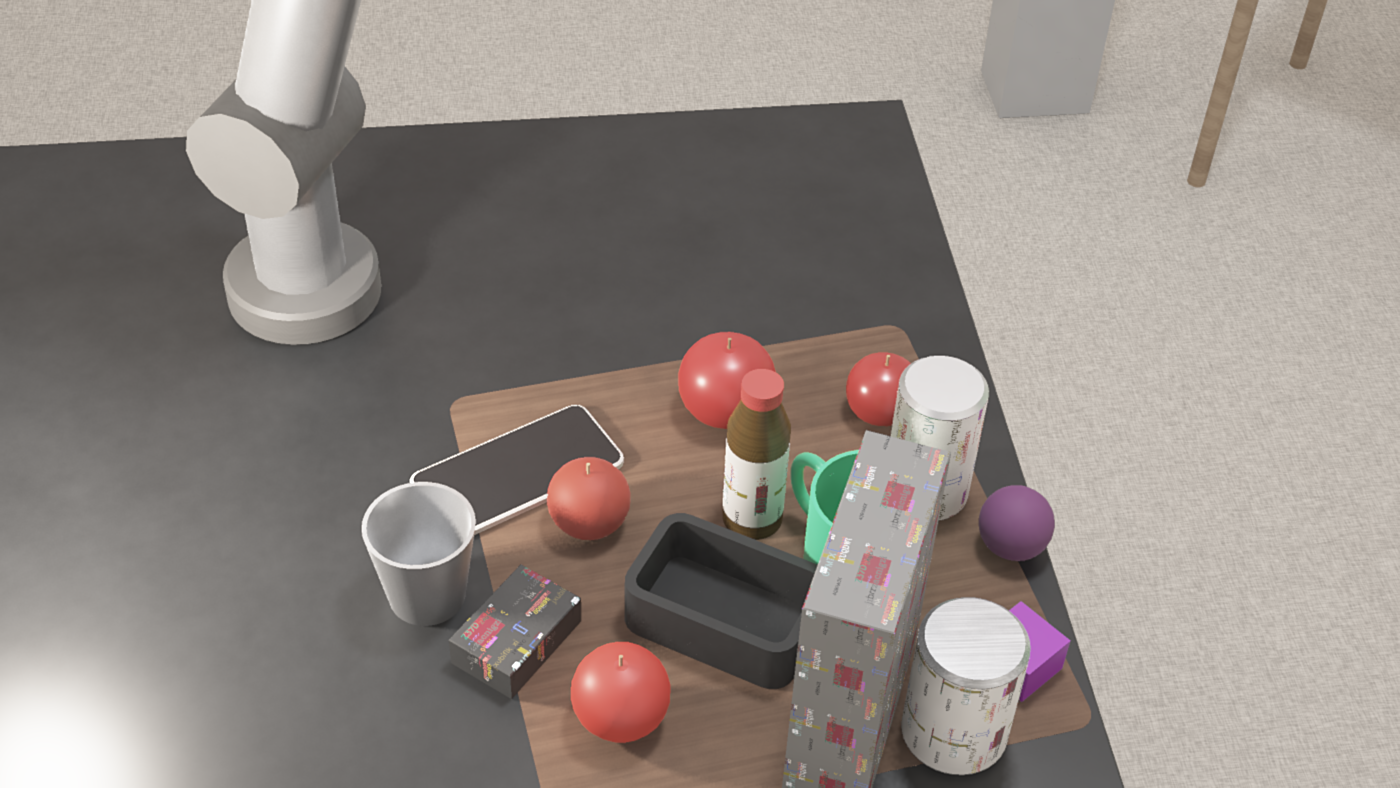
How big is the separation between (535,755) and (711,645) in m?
0.145

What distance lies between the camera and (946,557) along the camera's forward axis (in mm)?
1414

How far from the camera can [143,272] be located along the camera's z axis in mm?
1608

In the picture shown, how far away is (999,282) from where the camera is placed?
266.3 centimetres

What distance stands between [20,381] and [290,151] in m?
0.316

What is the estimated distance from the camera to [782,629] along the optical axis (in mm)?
1359

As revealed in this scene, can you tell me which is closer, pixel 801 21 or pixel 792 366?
pixel 792 366

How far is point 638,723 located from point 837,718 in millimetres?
149

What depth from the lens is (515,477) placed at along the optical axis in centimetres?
144.6

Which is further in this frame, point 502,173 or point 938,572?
point 502,173

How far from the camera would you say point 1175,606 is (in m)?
2.267

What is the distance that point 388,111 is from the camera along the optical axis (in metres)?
2.894

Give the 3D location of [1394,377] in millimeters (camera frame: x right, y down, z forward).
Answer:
(950, -23, 2553)

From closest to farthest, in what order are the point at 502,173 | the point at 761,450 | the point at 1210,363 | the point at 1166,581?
the point at 761,450, the point at 502,173, the point at 1166,581, the point at 1210,363

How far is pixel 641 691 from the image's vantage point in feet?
4.111

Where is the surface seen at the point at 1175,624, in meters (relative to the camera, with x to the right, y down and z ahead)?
(0.573, 0.278, 2.248)

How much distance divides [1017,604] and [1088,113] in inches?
68.89
